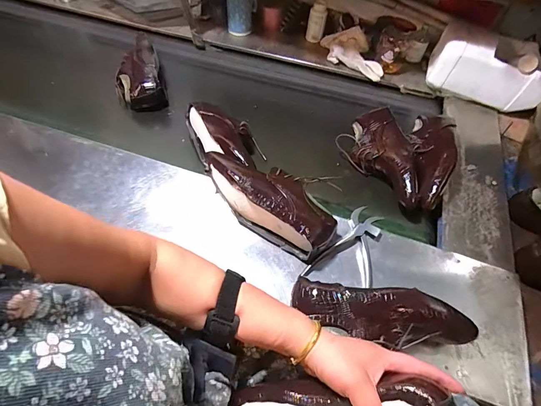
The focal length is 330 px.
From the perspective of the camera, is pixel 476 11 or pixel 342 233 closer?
pixel 342 233

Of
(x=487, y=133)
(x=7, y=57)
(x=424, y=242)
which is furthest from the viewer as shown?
(x=7, y=57)

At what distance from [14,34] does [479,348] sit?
4.462 ft

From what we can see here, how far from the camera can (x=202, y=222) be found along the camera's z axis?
620mm

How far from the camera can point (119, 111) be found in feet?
2.739

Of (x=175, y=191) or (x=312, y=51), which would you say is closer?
(x=175, y=191)

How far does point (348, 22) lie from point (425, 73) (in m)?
0.283

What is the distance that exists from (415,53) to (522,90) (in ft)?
0.934

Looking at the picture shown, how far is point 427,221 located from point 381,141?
7.40 inches

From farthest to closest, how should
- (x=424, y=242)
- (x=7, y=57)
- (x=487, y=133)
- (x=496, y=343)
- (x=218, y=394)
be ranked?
(x=7, y=57)
(x=487, y=133)
(x=424, y=242)
(x=496, y=343)
(x=218, y=394)

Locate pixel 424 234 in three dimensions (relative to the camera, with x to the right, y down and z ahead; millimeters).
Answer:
(297, 61, 633)

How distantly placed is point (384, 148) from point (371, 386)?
48.2 cm

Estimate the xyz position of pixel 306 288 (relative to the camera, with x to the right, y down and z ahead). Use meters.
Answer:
(0.052, 0.124, 0.477)

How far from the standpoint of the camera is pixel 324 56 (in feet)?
3.120

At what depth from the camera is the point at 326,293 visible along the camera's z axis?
0.467 m

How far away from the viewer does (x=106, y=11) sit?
1019 mm

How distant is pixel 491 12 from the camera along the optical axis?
33.41 inches

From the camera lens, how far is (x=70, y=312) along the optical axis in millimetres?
203

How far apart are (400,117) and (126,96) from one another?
27.73 inches

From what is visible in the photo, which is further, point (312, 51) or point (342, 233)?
point (312, 51)

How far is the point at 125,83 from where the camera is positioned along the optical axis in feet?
2.675

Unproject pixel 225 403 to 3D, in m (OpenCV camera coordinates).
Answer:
(-0.049, 0.221, 0.361)

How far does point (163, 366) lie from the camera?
25.0 cm
